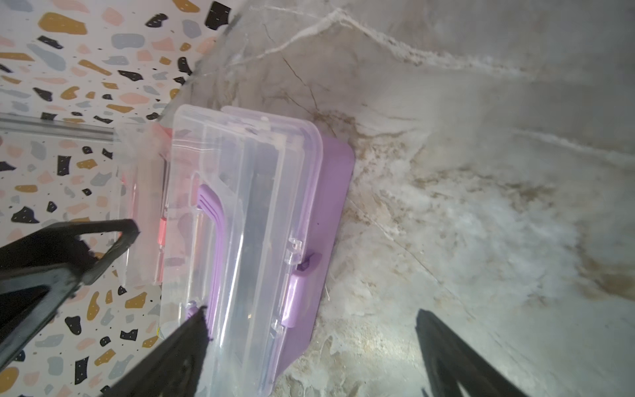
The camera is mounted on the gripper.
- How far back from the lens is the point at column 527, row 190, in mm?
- Around 151 millimeters
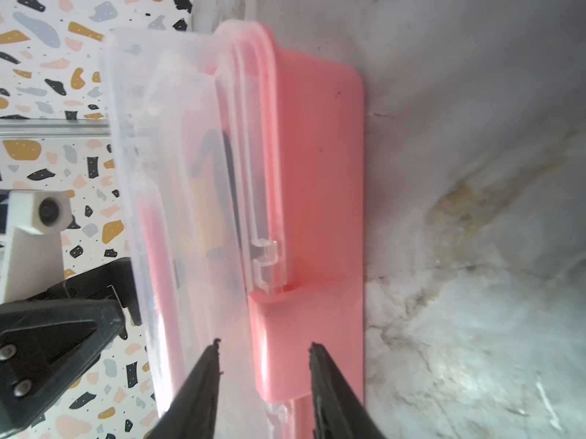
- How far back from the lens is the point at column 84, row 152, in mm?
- Around 571 millimeters
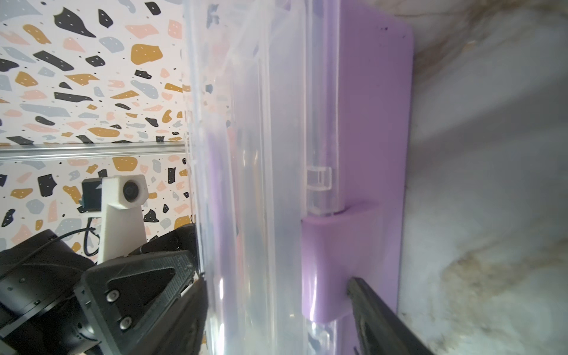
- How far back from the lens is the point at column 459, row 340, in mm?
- Around 115 millimeters
